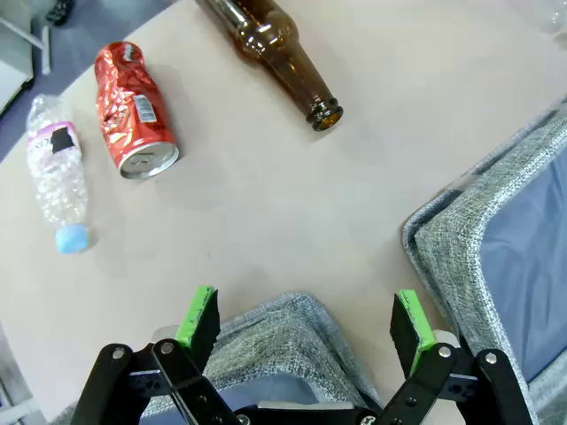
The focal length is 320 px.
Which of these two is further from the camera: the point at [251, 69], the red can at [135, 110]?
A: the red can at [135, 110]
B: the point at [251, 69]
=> B
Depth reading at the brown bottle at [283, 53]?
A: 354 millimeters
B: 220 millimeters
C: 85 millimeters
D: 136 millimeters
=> B
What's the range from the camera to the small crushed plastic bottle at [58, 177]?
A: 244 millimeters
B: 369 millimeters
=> A
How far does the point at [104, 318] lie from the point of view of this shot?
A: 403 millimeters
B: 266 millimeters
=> B
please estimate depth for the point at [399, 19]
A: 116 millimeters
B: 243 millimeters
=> B
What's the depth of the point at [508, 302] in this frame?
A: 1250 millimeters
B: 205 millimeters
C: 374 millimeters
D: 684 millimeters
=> B
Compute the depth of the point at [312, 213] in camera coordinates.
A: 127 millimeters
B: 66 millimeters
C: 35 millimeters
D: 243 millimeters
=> D
